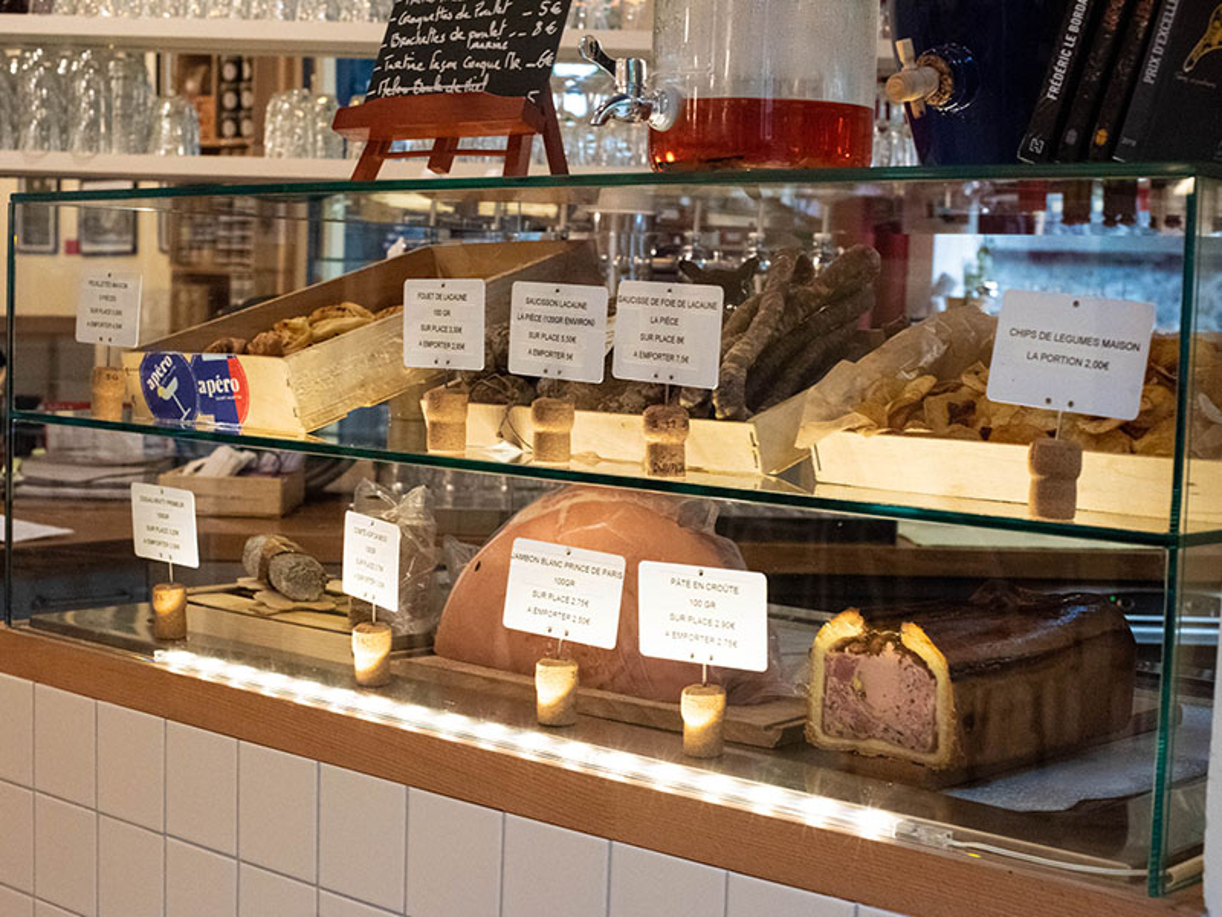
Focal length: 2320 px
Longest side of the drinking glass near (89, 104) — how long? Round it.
0.1 metres end to end.
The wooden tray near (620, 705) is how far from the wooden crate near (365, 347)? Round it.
Around 0.3 metres, point to point.
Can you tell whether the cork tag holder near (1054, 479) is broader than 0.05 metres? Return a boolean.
False
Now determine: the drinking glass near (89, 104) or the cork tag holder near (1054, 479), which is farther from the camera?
The drinking glass is deeper.
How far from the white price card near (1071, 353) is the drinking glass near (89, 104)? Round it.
Best guess: 1.5 metres.
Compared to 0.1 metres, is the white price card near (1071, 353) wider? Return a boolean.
False
